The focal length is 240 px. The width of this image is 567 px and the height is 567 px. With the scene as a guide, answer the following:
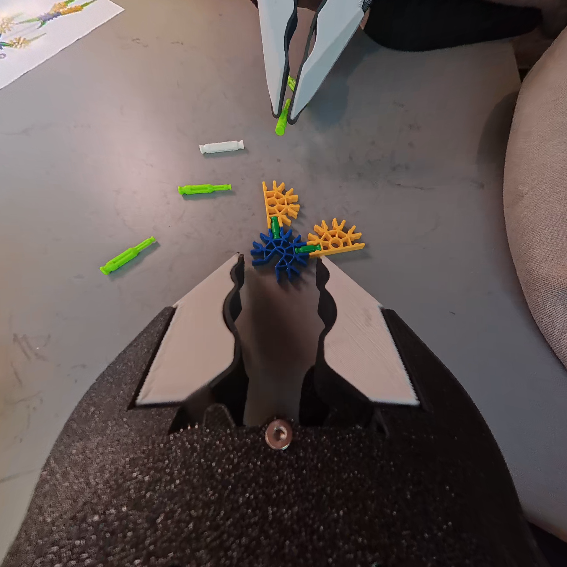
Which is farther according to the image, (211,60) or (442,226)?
(211,60)

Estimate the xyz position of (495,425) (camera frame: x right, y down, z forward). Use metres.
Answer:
(0.118, 0.080, 0.133)

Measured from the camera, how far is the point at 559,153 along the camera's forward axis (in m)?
0.14

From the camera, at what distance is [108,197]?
0.566 ft

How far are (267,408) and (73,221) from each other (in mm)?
181

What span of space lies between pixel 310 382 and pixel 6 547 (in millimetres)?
165

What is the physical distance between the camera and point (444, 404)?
0.06 m

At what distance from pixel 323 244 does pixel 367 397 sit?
0.11m

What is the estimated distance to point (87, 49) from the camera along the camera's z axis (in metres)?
0.22

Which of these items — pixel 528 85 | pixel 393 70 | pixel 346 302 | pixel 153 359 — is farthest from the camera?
pixel 393 70

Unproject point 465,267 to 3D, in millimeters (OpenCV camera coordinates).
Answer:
(123, -11, 161)

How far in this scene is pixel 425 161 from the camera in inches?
7.34

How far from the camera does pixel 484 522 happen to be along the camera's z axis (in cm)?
4.1

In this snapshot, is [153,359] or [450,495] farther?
[153,359]

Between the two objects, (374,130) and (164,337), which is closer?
(164,337)

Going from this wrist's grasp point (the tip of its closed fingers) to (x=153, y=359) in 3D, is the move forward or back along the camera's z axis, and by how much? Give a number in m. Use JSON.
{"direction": "back", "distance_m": 0.080}

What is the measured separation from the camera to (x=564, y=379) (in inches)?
5.52

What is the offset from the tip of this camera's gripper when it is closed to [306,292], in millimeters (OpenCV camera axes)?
(15, 20, 2)

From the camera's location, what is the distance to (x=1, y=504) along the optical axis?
0.12 meters

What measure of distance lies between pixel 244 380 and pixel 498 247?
19.1cm

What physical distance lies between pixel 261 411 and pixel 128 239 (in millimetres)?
142

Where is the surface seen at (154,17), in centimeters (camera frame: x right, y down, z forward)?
(-12.6, -25.9, 23.2)

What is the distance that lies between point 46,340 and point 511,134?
1.128ft

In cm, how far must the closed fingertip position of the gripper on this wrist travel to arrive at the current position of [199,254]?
5.8

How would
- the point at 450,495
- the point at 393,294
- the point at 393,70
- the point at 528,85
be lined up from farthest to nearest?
the point at 393,70
the point at 528,85
the point at 393,294
the point at 450,495

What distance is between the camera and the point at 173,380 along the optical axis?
0.221 feet

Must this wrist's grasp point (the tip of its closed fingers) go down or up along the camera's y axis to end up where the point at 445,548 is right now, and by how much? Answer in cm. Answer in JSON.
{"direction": "down", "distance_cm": 5.7}
